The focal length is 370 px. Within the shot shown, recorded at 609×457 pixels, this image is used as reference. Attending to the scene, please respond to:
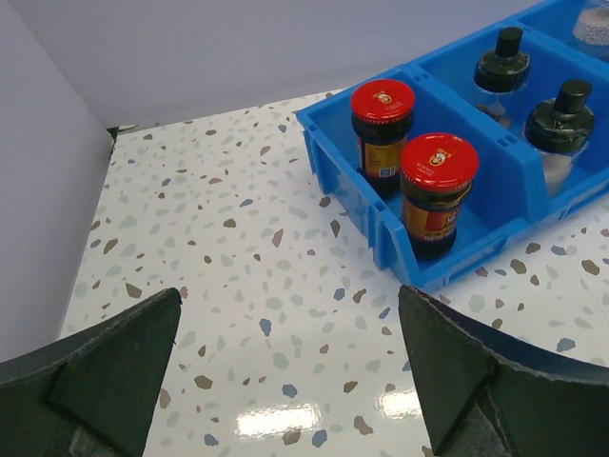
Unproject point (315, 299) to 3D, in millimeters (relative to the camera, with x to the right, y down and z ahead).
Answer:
(5, 76, 417)

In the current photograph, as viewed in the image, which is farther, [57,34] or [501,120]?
[57,34]

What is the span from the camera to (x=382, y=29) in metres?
0.592

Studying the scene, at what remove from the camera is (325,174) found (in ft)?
1.531

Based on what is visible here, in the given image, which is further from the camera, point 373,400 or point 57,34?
point 57,34

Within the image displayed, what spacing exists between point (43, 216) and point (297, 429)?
0.428 meters

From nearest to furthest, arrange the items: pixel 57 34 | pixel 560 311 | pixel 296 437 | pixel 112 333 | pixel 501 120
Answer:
pixel 112 333 → pixel 296 437 → pixel 560 311 → pixel 501 120 → pixel 57 34

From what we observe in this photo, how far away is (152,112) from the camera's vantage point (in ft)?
2.208

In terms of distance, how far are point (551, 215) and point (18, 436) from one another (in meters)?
0.429

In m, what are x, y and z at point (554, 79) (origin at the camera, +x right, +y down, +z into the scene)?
(0.291, -0.182, 0.438)

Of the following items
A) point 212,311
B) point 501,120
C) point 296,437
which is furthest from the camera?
point 501,120

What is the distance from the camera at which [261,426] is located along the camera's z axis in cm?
35.1

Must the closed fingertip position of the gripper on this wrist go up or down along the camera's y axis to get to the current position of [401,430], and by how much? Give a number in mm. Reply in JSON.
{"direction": "down", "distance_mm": 155}

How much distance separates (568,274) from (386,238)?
20.3 centimetres

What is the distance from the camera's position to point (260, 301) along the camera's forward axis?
426mm

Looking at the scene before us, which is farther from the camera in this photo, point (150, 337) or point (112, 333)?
point (150, 337)

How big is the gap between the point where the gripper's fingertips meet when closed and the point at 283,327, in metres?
0.269

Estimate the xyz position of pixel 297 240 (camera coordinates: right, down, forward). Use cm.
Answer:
(-1.7, 1.1, 46.7)

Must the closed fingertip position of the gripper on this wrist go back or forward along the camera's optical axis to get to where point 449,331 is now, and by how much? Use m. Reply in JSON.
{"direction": "back", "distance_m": 0.052}

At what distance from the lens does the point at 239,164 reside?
22.14 inches

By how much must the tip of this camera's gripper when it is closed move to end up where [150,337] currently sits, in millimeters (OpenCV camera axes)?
(-43, 10, -29)

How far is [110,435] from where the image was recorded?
9.4 centimetres

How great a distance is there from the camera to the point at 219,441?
1.146 feet

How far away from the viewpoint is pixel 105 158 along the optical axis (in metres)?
0.663

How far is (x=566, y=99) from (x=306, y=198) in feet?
0.993

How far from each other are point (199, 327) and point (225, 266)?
81 mm

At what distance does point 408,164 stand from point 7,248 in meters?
0.460
